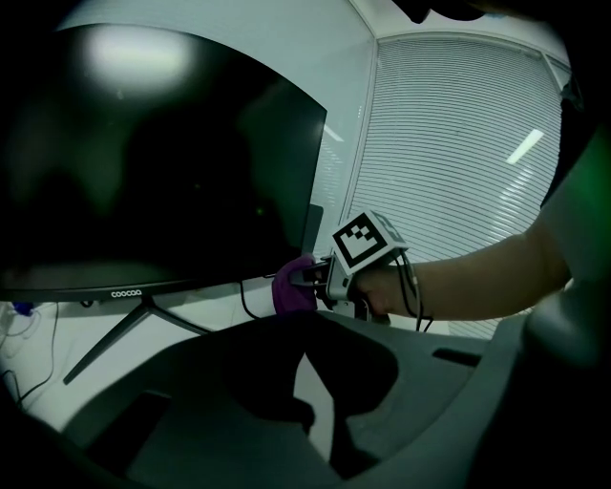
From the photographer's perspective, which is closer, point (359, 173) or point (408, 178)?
point (408, 178)

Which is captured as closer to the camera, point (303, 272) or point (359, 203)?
point (303, 272)

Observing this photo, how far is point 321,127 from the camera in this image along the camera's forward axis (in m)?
0.26

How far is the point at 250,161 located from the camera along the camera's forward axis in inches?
7.36

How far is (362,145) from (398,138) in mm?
198

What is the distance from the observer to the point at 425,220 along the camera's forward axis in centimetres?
54.7

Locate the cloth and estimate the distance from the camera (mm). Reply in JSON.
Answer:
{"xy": [292, 287], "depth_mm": 253}

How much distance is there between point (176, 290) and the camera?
15.6 cm

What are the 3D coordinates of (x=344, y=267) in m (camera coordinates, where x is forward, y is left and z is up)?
(0.161, -0.043, -0.029)

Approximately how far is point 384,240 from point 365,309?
0.09m

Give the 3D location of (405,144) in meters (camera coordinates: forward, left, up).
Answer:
(0.556, -0.490, 0.488)

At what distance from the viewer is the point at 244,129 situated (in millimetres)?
163

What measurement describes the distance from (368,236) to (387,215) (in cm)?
61.9

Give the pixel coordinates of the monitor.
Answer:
(143,161)

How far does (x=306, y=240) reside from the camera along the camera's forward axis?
553 mm

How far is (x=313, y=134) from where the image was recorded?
0.25 meters

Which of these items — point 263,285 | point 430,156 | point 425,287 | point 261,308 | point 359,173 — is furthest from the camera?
point 359,173

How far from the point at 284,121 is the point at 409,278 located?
29.3cm

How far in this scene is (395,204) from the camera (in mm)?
631
